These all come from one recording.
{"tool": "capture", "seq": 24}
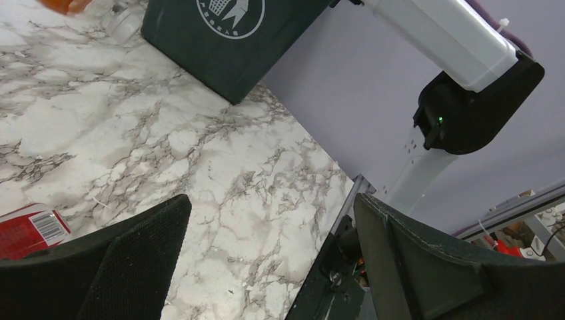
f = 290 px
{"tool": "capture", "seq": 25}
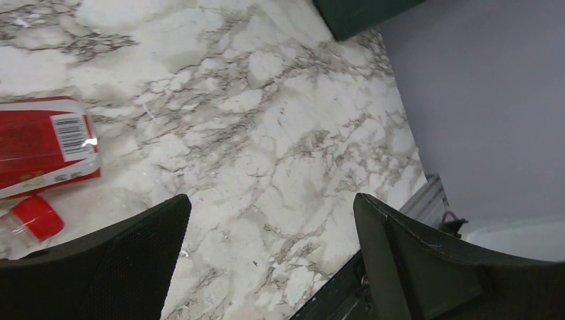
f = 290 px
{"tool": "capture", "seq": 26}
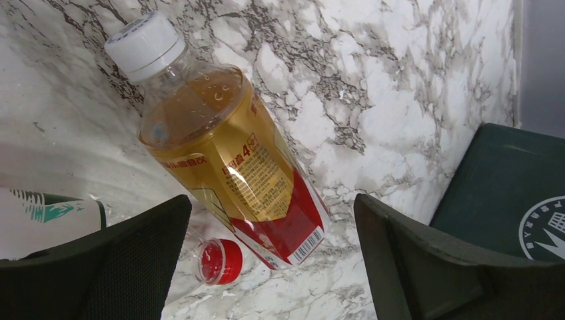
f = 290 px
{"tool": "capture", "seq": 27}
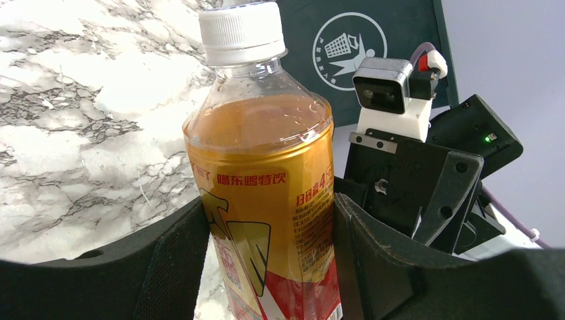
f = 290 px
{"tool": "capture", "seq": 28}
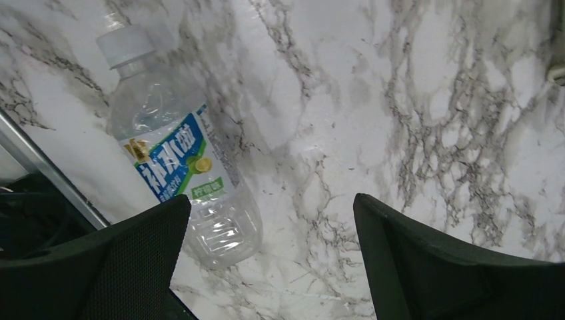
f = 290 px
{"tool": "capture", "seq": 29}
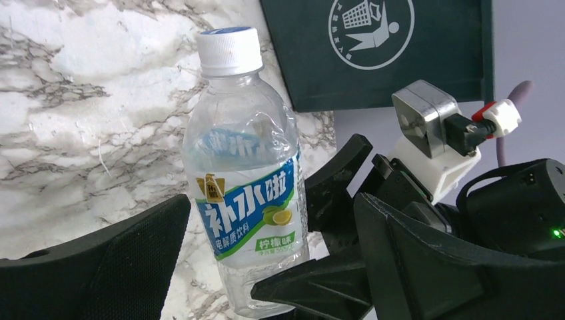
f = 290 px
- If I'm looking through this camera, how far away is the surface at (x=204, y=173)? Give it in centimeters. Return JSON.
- {"answer_cm": 14.7}
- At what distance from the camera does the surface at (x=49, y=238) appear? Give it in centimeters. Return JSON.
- {"answer_cm": 26.8}
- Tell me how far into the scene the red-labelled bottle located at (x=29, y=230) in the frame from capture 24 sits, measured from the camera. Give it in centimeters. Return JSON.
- {"answer_cm": 25.7}
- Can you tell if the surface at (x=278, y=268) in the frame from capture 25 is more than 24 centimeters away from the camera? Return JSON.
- {"answer": true}
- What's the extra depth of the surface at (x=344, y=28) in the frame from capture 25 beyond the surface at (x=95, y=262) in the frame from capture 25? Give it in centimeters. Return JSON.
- {"answer_cm": 44.2}
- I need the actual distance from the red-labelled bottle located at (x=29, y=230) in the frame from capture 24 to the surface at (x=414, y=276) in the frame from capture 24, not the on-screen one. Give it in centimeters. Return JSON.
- {"answer_cm": 31.9}
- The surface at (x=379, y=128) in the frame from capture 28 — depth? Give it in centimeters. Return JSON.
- {"answer_cm": 29.4}
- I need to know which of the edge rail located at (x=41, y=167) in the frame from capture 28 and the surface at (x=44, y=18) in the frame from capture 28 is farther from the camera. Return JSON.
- {"answer": "edge rail located at (x=41, y=167) in the frame from capture 28"}
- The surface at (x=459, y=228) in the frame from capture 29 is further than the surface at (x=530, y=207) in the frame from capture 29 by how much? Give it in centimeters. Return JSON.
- {"answer_cm": 3.6}
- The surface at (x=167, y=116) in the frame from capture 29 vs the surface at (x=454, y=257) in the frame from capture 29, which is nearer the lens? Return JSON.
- {"answer": "surface at (x=454, y=257) in the frame from capture 29"}
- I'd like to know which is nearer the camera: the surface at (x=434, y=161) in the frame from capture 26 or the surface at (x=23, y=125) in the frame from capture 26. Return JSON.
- {"answer": "surface at (x=23, y=125) in the frame from capture 26"}
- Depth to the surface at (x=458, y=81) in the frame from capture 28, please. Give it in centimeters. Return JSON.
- {"answer_cm": 28.9}
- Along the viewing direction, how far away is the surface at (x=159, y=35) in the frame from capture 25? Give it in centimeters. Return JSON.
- {"answer_cm": 32.4}
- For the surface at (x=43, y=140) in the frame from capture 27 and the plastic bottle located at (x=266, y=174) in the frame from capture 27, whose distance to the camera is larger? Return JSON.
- {"answer": "surface at (x=43, y=140) in the frame from capture 27"}
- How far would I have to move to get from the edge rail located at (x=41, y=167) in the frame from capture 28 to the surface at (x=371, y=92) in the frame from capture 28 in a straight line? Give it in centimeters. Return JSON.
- {"answer_cm": 30.2}
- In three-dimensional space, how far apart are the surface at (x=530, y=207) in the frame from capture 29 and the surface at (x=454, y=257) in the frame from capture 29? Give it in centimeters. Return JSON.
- {"answer_cm": 18.0}
